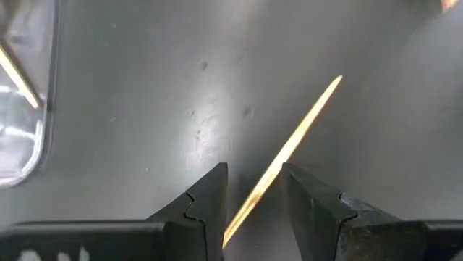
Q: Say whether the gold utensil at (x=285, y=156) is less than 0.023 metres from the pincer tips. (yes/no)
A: no
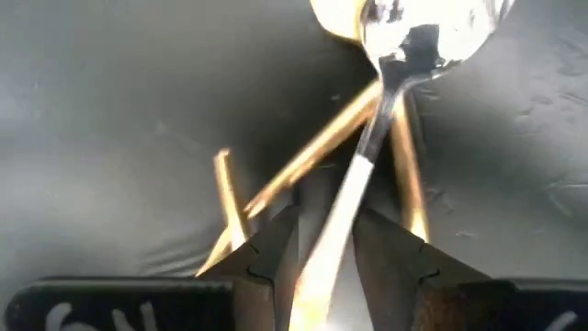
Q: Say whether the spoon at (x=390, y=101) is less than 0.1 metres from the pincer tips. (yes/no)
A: yes
